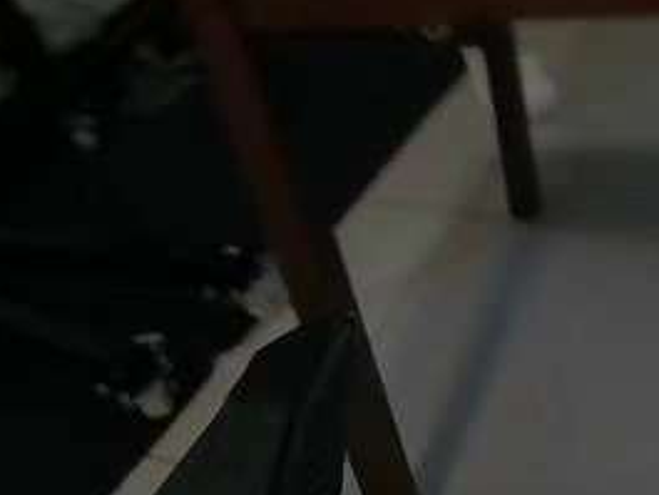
<question>Which one's further back, the spot at pixel (292,128) or the spot at pixel (476,493)?
[1] the spot at pixel (476,493)
[2] the spot at pixel (292,128)</question>
<answer>[1] the spot at pixel (476,493)</answer>
<question>Is the distance from the camera to the spot at pixel (312,242) greater than the distance to the spot at pixel (277,446)?
[1] No
[2] Yes</question>
<answer>[2] Yes</answer>
<question>What's the distance between the spot at pixel (292,128) and the spot at pixel (476,493)?
[1] 1498 mm
[2] 848 mm
[3] 480 mm</question>
<answer>[3] 480 mm</answer>
<question>The spot at pixel (277,446) from the spot at pixel (312,242), distance?
[1] 331 mm
[2] 154 mm
[3] 711 mm
[4] 1526 mm</question>
<answer>[3] 711 mm</answer>
